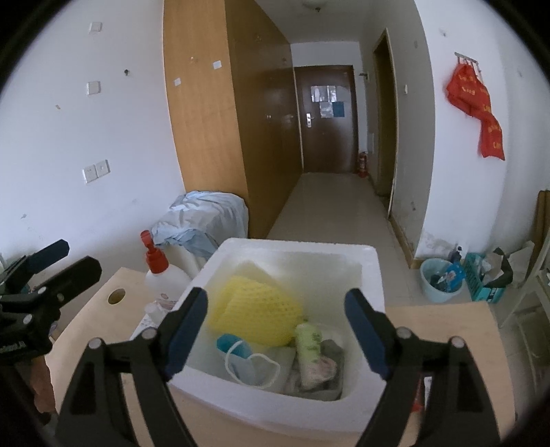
Q: What's the distance from my viewpoint to the yellow knitted sponge located at 261,309? Roughly is fine.
A: 0.21 metres.
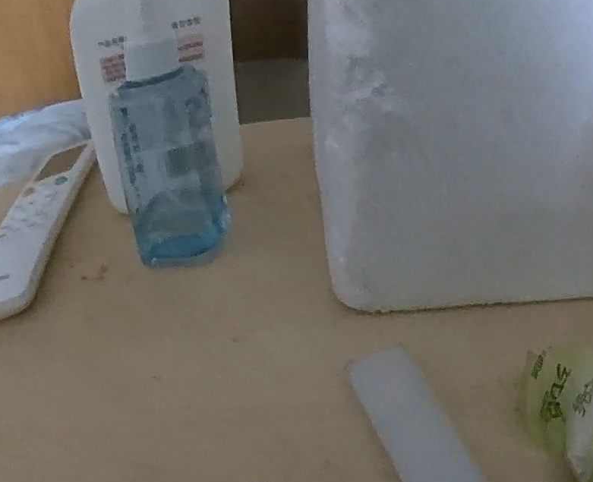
Q: What's the distance from my viewpoint to the wooden table located at 94,436? Roughly is fine.
A: 0.15 metres.
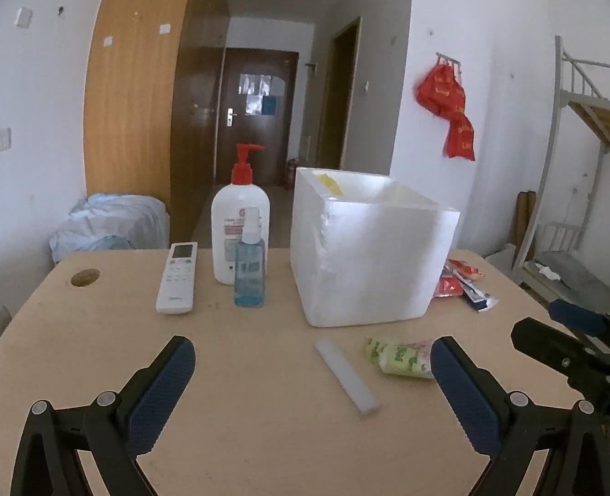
Q: What's the distance from my viewpoint to the blue spray bottle located at 249,267? Roughly is fine.
A: 0.34 metres.
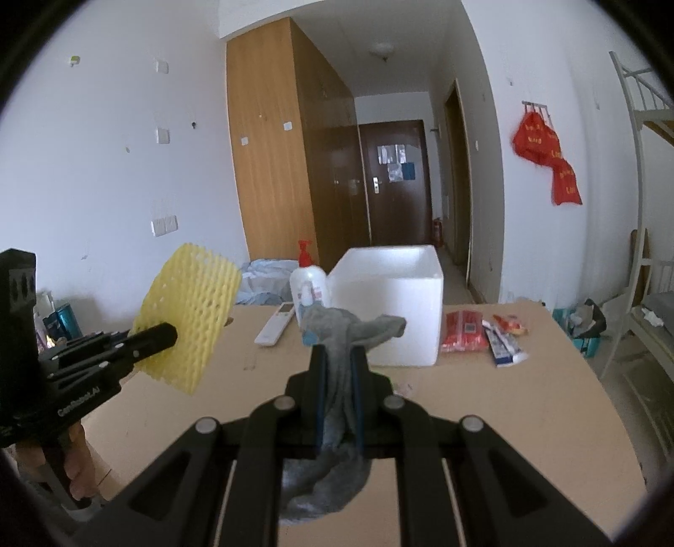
Q: What's the distance from my viewpoint to the grey sock located at 337,337? Roughly is fine.
A: 0.12 metres.
